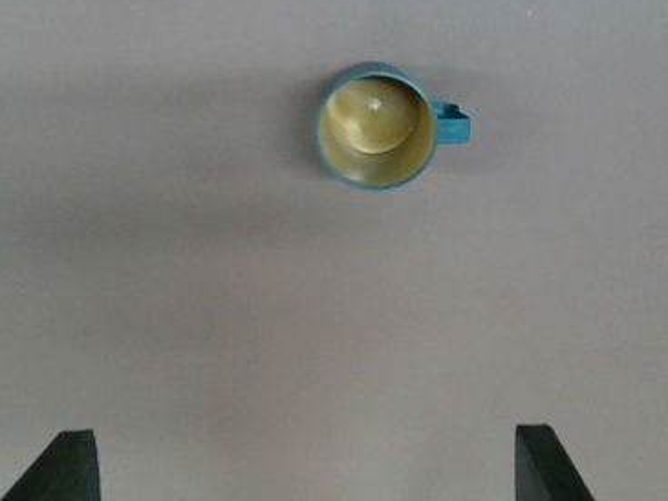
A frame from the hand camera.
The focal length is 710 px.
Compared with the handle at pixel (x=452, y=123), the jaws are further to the left in the image.
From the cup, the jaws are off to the left as seen in the photo.
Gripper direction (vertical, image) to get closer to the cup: up.
